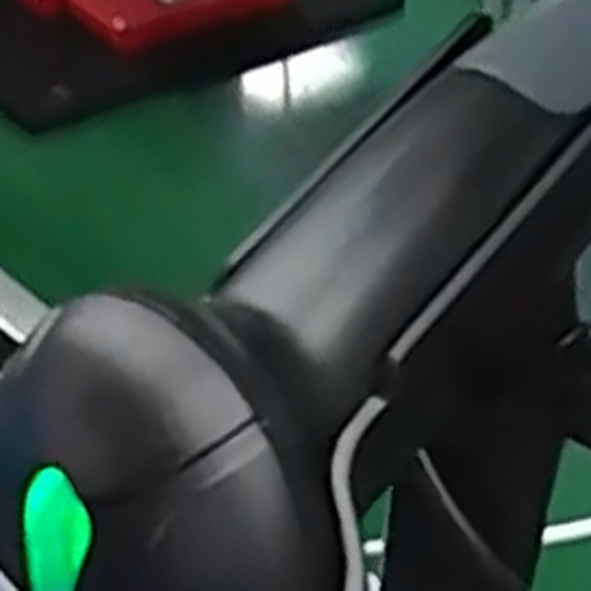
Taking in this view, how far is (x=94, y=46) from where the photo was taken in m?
0.751

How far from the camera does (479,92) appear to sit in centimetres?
20.3

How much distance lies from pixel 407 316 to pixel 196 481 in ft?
0.142

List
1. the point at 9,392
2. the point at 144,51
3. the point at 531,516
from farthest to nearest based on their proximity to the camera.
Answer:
the point at 144,51
the point at 531,516
the point at 9,392

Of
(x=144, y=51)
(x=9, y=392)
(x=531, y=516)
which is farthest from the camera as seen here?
(x=144, y=51)

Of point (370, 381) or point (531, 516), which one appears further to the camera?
point (531, 516)

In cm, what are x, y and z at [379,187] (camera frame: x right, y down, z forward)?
(1.2, -1.5, 19.0)

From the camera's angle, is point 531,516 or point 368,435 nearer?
point 368,435

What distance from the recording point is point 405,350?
0.182m

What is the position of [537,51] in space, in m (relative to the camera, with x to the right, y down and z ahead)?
(0.038, -0.039, 0.213)

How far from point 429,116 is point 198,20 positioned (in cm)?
60.0

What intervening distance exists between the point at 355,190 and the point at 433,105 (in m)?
0.019

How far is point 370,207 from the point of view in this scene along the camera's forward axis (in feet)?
0.620

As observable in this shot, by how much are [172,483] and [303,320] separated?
3.8 centimetres

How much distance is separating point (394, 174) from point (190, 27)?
0.612 metres

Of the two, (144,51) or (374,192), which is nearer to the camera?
(374,192)

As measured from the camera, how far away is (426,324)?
0.184 meters

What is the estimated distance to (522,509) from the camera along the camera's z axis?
0.855 ft

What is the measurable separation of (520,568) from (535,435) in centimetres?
3.8

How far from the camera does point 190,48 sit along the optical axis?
802mm

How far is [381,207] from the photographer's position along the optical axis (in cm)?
18.9

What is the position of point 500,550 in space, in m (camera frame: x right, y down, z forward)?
(0.041, 0.052, 0.268)

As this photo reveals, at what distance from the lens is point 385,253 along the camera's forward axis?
0.621 ft
